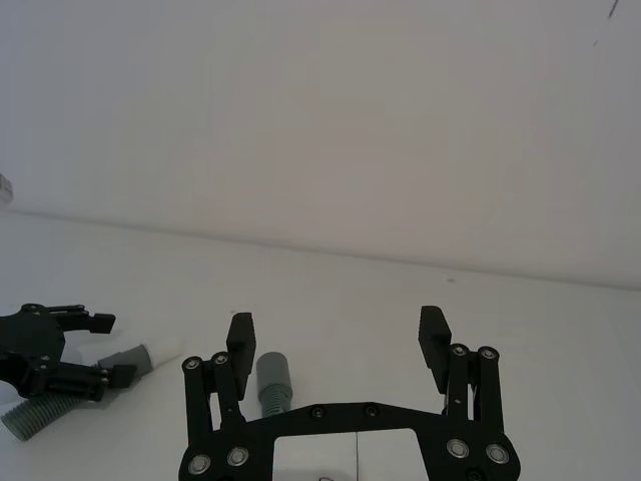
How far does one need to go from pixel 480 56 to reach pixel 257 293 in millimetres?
392

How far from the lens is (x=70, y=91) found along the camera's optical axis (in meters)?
0.555

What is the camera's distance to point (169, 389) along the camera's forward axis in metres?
0.376

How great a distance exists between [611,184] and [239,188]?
0.502 meters

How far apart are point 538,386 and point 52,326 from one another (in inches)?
18.15

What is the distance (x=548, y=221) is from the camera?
0.539 m

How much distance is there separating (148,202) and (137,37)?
0.792 feet

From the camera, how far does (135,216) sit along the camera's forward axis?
0.646 metres

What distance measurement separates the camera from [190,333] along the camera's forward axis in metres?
0.441

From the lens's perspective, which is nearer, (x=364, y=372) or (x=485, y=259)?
(x=364, y=372)

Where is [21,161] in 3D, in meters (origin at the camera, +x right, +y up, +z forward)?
(-0.485, 0.127, 0.628)

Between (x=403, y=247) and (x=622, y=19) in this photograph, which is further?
(x=403, y=247)

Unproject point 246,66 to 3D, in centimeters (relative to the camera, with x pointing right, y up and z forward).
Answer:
(-9.5, 21.9, 49.4)

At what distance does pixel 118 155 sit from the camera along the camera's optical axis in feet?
1.950

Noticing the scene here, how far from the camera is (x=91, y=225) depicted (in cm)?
62.9

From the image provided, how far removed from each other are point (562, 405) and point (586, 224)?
0.267 meters

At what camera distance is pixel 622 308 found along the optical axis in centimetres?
52.4

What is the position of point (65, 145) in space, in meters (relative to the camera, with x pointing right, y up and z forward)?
(-0.395, 0.146, 0.600)

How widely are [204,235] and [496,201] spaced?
1.436ft

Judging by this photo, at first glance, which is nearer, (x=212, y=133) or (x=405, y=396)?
(x=405, y=396)

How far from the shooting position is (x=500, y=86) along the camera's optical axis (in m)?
0.468
